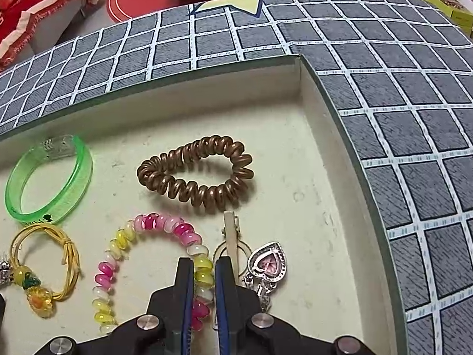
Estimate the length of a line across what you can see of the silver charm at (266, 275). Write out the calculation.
Actual size: about 1.7 cm
Edges: (246, 266), (280, 281)
Apparent size = sqrt((280 - 246)^2 + (281 - 266)^2) = 37 px
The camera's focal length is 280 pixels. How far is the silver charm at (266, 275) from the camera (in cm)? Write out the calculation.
Distance = focal length * actual size / apparent size = 280 * 1.7 / 37 = 12.9 cm
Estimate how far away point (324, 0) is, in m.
0.240
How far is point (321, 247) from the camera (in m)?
0.129
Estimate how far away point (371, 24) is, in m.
0.207
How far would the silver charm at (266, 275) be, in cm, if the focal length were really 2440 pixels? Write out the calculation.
Distance = focal length * actual size / apparent size = 2440 * 1.7 / 37 = 112.1 cm
